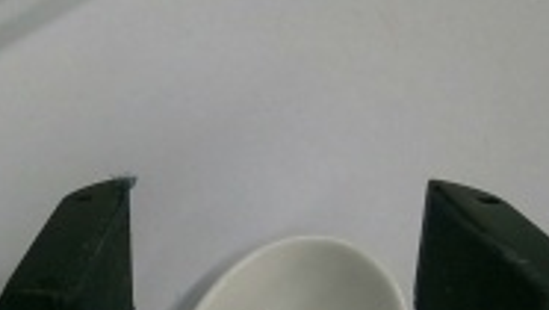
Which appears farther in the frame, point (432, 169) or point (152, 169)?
point (432, 169)

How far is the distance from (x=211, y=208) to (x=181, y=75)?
0.045 meters

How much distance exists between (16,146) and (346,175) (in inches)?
3.49

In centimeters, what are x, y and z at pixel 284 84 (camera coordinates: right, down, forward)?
(0.3, -2.1, 19.3)

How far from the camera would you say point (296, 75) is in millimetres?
196

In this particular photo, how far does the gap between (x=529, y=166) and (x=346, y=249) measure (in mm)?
71

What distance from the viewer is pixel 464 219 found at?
0.086m

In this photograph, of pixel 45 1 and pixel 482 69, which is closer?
pixel 45 1

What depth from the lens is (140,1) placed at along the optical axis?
0.200 meters

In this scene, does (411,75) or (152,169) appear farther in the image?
(411,75)

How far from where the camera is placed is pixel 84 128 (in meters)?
0.169

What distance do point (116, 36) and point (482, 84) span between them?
11.6cm

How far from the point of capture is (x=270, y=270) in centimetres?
15.7

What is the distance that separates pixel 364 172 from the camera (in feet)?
0.594

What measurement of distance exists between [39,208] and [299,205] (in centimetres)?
6.6

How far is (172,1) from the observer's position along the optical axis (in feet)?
0.666

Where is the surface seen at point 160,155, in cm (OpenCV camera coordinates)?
(-3.1, 0.0, 16.9)

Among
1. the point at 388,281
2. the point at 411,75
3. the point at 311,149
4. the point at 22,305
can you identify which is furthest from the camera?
the point at 411,75

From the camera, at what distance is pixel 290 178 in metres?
0.174

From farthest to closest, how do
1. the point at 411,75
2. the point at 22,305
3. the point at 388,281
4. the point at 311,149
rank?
the point at 411,75 > the point at 311,149 > the point at 388,281 > the point at 22,305

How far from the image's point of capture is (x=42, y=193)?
6.10 inches

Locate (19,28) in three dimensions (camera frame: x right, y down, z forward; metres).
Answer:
(-0.075, -0.037, 0.184)
